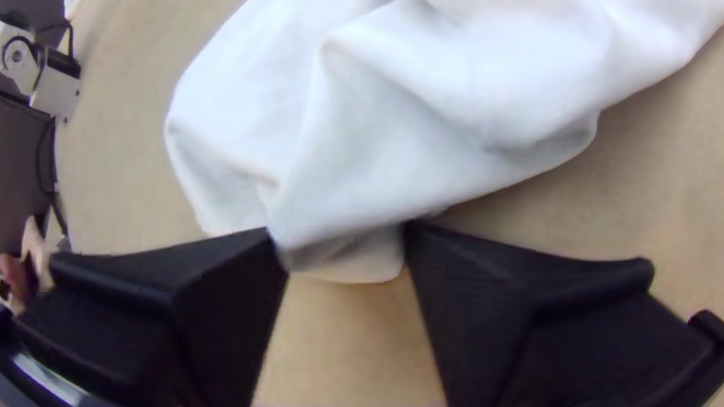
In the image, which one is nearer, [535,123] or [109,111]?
[535,123]

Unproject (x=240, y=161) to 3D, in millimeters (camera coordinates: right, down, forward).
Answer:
(-46, -15, 118)

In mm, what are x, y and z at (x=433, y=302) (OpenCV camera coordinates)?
(20, 28, 88)

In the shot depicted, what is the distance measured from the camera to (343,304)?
12.4 centimetres

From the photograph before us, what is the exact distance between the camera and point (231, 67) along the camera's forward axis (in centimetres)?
12.8

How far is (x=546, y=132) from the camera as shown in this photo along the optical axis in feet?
0.263

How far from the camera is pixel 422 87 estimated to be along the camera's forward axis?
0.089 metres

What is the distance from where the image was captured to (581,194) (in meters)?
0.095

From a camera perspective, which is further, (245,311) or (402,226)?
(402,226)

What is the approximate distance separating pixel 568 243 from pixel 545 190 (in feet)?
0.068

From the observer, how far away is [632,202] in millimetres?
87

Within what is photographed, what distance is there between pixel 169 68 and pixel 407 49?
0.561 feet

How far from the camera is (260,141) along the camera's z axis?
11.6cm

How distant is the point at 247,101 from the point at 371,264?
8.0cm

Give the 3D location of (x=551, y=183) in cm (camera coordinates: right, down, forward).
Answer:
(6.5, -0.4, 9.9)

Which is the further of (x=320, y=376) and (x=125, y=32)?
(x=125, y=32)

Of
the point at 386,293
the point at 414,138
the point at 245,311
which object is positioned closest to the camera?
the point at 245,311

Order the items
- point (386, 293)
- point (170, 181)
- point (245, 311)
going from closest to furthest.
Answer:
point (245, 311) → point (386, 293) → point (170, 181)

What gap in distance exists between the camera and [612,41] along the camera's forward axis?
7.0cm

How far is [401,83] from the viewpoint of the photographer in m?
0.092

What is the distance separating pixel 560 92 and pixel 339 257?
84 mm

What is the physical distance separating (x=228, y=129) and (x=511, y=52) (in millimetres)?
108

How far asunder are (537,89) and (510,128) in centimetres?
1.4
